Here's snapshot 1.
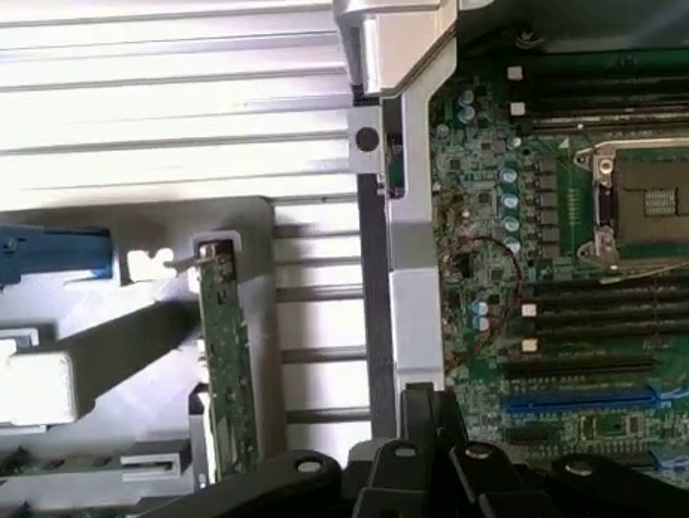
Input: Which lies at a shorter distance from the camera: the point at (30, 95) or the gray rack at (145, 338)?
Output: the gray rack at (145, 338)
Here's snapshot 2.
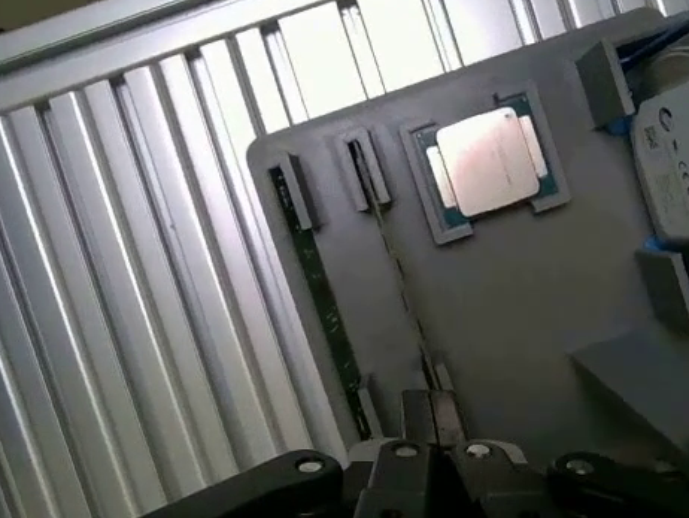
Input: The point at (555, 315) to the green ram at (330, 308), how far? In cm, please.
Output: about 10.6 centimetres
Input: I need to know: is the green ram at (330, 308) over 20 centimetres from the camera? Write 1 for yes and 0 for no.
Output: 1
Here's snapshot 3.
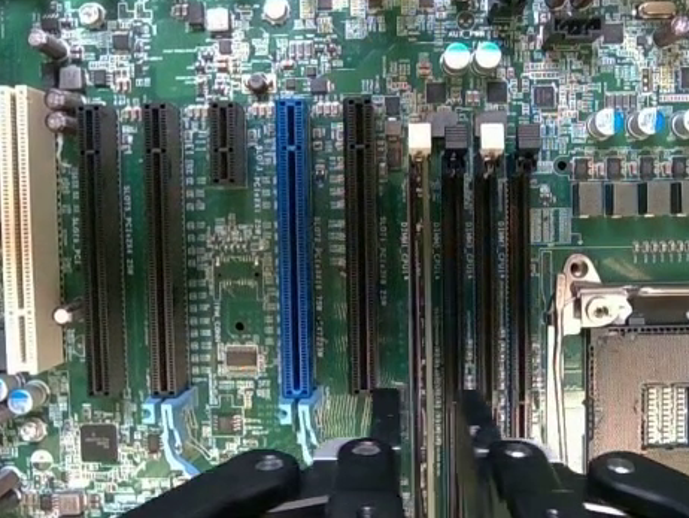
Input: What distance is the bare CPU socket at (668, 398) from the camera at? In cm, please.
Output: about 17.9 centimetres
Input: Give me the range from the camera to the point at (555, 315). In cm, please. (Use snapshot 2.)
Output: about 27.2 centimetres
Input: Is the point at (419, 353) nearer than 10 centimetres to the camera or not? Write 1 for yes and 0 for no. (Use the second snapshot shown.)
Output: 0
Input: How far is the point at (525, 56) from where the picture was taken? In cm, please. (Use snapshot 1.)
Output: about 33.6 centimetres
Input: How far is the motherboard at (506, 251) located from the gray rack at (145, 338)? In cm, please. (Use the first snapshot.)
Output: about 21.2 centimetres
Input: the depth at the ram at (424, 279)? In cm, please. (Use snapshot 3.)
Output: about 18.3 centimetres
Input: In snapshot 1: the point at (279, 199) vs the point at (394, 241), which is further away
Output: the point at (279, 199)
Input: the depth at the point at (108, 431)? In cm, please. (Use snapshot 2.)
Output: about 30.8 centimetres
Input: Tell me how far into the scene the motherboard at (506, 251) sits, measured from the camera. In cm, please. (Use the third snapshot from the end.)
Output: about 34.8 centimetres
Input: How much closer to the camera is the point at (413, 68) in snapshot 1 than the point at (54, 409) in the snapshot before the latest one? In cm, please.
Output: 10.7 centimetres
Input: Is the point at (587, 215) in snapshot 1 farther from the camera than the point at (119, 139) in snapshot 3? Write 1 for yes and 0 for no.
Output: 1
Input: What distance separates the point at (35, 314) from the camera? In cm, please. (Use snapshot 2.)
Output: about 30.7 centimetres
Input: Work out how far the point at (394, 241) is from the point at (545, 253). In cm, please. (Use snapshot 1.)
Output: about 16.6 centimetres
